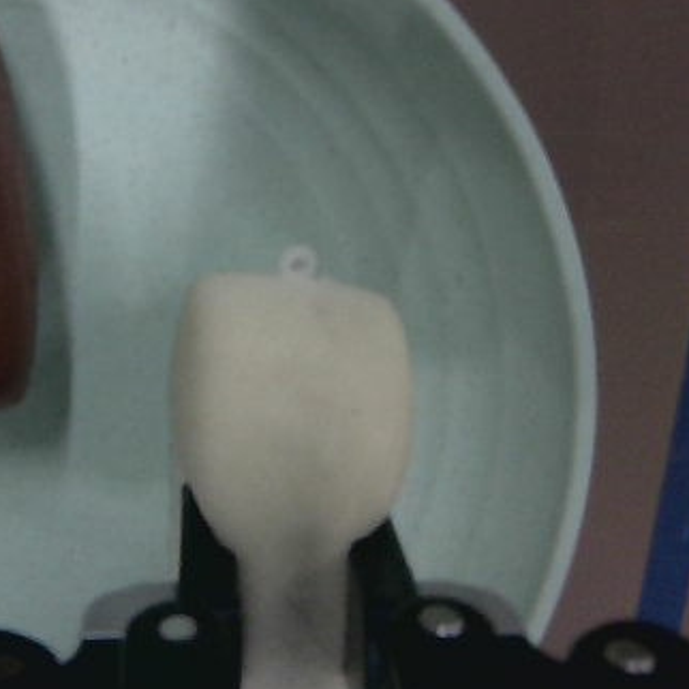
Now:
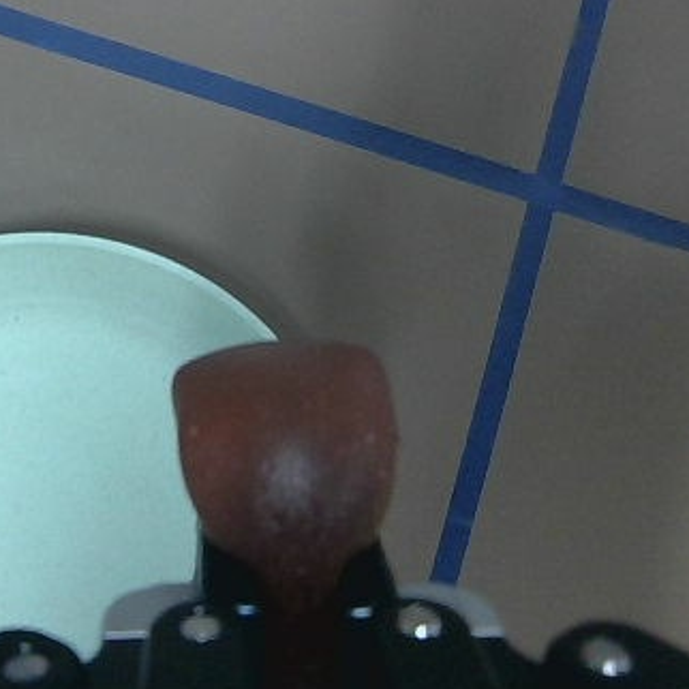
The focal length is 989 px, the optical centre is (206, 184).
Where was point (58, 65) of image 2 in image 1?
out of view
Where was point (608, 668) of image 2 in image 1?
on the gripper
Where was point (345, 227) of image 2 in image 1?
out of view
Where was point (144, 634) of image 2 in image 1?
on the gripper
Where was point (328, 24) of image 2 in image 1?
out of view
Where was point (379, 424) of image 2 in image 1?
moved
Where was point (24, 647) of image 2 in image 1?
on the gripper
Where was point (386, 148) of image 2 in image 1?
out of view
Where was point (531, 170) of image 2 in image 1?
out of view
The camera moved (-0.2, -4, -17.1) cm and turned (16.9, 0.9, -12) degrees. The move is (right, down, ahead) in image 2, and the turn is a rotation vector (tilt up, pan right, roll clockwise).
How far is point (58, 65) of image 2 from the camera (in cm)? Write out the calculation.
In image 1: out of view, so can't triangulate
Depth ≈ 33.4 cm
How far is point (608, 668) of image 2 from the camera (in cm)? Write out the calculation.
In image 1: it moves with the camera, so can't triangulate
Depth ≈ 10.4 cm
